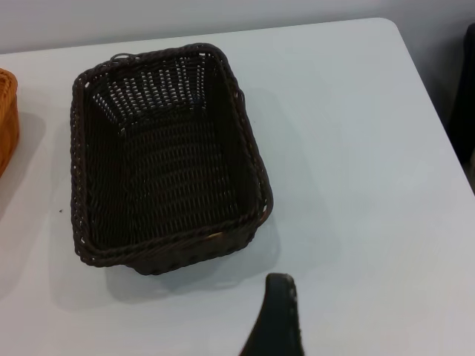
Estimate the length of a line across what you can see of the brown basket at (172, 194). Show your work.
Actual size ≈ 21.2 cm
Edges: (71, 174), (257, 147)
Size in pixels = √((257 − 71)² + (174 − 147)²) = 188 px
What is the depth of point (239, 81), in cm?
72.2
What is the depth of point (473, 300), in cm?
50.3
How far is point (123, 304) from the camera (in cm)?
52.5
